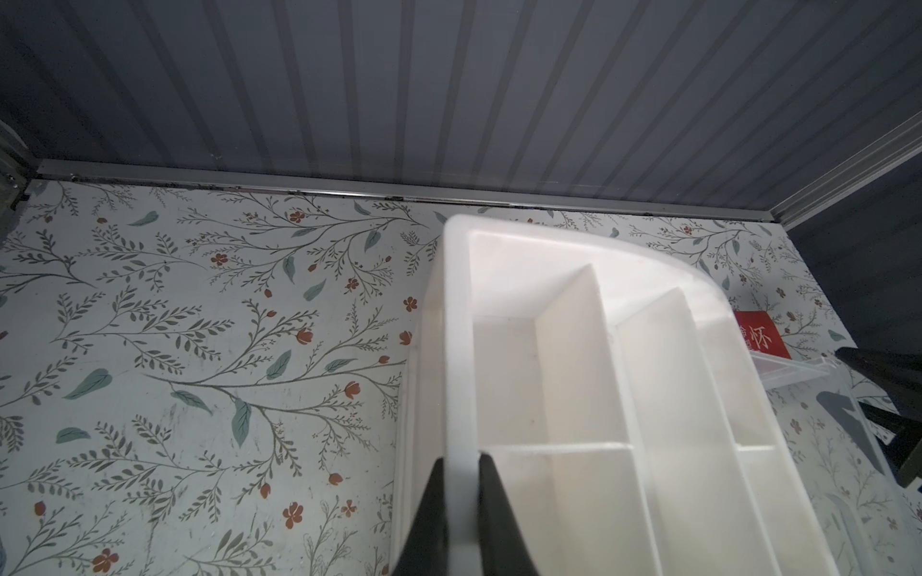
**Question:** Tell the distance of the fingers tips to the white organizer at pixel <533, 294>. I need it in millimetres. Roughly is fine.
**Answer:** 98 millimetres

